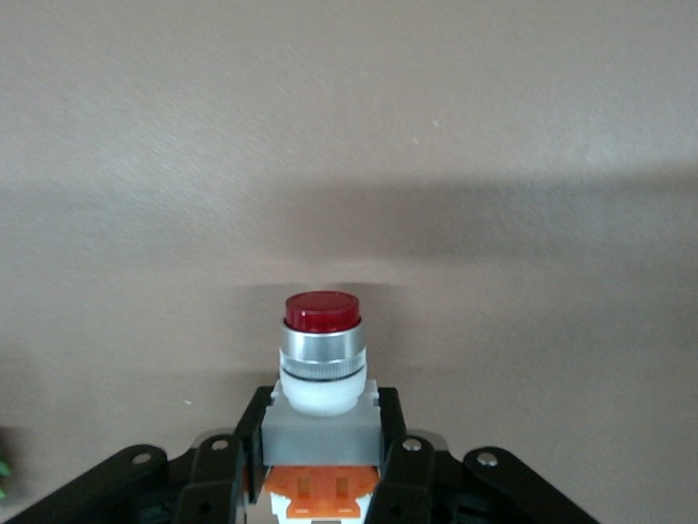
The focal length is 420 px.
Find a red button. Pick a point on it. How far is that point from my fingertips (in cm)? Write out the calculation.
Where the fingertips would meet: pixel (325, 426), depth ≈ 16.4 cm
Red button: pixel (313, 311), depth ≈ 12.8 cm
Forward = object depth - fingertip depth = 12.8 - 16.4 = -3.6 cm
Right of the fingertips ≈ -0.1 cm
Down from the fingertips ≈ -4.9 cm
Total distance = √(forward² + right² + down²) = √((-3.6)² + (-0.1)² + (-4.9)²) = 6.1 cm
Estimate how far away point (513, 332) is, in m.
0.17
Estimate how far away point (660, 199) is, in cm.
16.4
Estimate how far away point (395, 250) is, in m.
0.17
